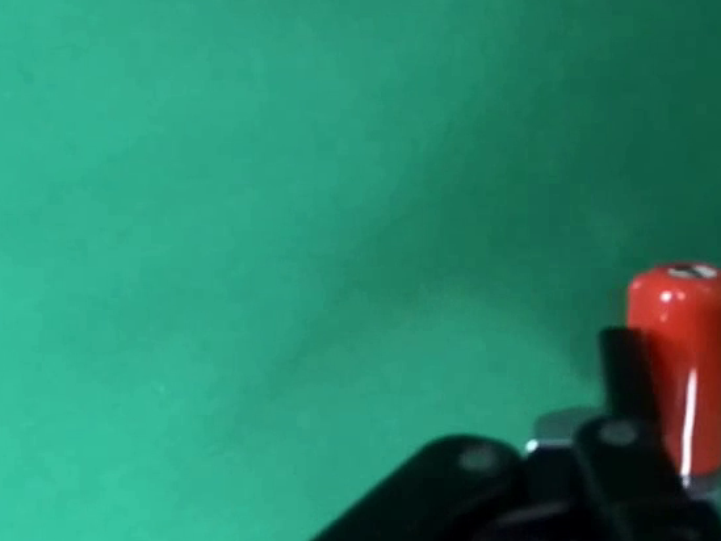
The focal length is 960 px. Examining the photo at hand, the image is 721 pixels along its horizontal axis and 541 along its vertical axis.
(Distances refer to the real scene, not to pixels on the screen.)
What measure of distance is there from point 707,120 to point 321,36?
6.9cm

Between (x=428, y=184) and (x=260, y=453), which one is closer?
(x=428, y=184)

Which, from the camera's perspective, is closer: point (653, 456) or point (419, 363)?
point (653, 456)

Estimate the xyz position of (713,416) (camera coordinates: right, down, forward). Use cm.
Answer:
(6.2, 2.6, 16.3)

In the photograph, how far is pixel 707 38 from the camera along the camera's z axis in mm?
159

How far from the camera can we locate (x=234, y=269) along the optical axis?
18.7 cm

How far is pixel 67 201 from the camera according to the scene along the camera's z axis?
0.620ft

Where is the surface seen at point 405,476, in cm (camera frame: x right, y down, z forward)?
(0.5, 2.5, 11.7)

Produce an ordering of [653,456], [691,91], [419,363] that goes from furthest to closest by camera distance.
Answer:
1. [419,363]
2. [691,91]
3. [653,456]

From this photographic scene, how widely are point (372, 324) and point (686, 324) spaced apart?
2.33 inches

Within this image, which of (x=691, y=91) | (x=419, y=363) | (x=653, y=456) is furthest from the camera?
(x=419, y=363)

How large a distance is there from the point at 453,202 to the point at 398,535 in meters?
0.082

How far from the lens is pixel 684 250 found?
0.169 m

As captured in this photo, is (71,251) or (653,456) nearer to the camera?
(653,456)

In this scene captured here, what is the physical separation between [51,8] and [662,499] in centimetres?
13.5

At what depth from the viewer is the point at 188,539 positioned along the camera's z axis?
20.5 centimetres

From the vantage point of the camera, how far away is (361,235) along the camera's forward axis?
0.592 ft

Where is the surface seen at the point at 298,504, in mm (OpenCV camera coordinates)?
(-12, 47, 199)

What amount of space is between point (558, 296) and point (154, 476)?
88mm

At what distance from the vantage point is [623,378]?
0.141 m

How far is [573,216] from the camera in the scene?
17.2cm

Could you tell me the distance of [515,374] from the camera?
18.3 centimetres

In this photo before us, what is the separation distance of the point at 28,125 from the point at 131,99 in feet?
0.064
